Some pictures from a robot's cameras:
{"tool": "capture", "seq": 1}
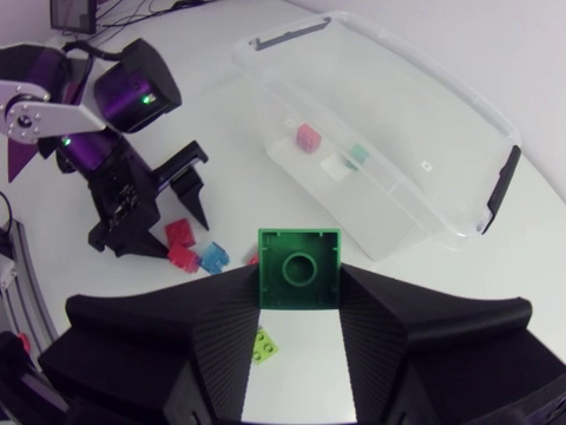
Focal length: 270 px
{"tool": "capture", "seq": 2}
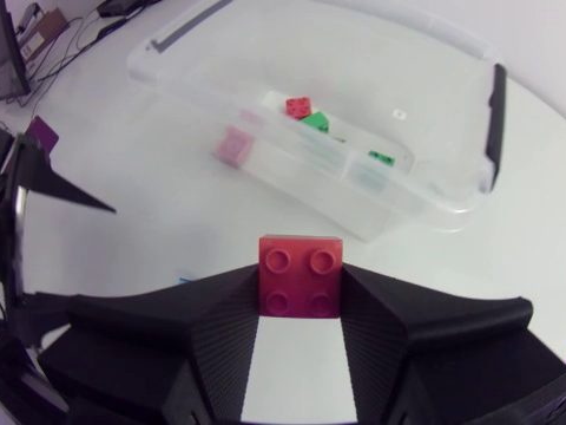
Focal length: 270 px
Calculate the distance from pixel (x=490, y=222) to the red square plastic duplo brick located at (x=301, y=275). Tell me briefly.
It's about 12.0 in.

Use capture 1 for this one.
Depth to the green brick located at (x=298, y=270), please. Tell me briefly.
Roughly 4.0 in from the viewpoint.

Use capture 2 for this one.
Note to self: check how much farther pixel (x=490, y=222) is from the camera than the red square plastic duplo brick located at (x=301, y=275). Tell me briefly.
About 6.7 in.

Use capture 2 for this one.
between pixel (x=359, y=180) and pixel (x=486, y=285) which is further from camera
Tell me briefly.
I think pixel (x=486, y=285).

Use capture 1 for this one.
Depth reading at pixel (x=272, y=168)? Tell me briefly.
Estimated at 14.9 in.

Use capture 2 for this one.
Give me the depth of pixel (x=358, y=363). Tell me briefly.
2.7 in from the camera.

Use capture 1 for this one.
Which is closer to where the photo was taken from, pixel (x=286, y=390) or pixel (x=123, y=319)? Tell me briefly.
Pixel (x=123, y=319), by the look of it.

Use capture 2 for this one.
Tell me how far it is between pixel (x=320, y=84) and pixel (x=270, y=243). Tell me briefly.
Roughly 13.2 in in a straight line.

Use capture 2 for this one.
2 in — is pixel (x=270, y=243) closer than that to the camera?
no

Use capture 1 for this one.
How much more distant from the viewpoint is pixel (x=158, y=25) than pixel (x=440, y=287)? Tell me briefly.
11.2 in farther.

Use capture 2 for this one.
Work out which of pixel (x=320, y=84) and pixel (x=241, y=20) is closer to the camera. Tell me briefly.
Going with pixel (x=320, y=84).

